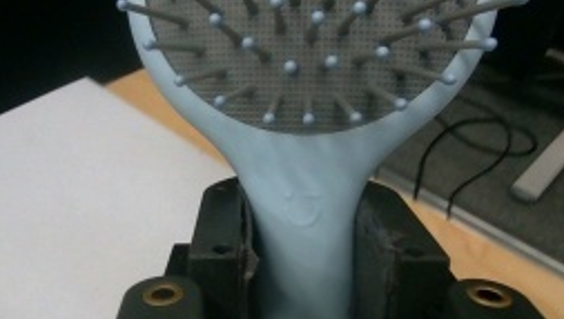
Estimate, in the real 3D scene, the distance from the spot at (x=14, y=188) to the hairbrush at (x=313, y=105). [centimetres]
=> 39.9 cm.
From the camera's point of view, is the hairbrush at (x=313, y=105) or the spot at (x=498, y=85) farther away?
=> The spot at (x=498, y=85).
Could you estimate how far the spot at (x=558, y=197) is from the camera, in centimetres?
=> 135.7 cm.
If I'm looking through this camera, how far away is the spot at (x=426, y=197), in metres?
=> 1.351 m.
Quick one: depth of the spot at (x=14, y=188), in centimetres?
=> 40.3 cm.
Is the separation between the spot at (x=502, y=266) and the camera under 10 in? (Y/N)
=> N.
